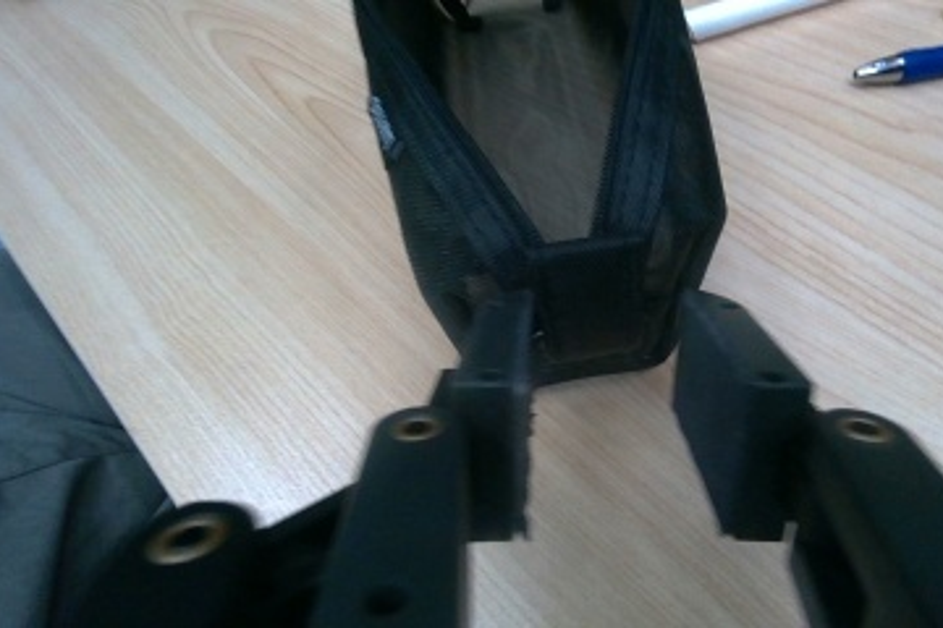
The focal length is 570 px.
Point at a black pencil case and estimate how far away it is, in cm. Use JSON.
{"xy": [535, 100], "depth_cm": 23.3}
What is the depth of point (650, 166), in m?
0.12
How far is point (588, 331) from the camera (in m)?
0.10
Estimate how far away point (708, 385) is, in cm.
8.6
